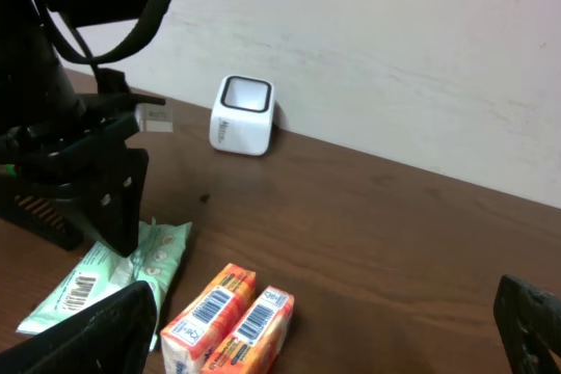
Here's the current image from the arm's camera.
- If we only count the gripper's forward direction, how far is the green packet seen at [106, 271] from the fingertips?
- 129 mm
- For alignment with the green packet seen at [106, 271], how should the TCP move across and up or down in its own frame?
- left 161 mm, down 93 mm
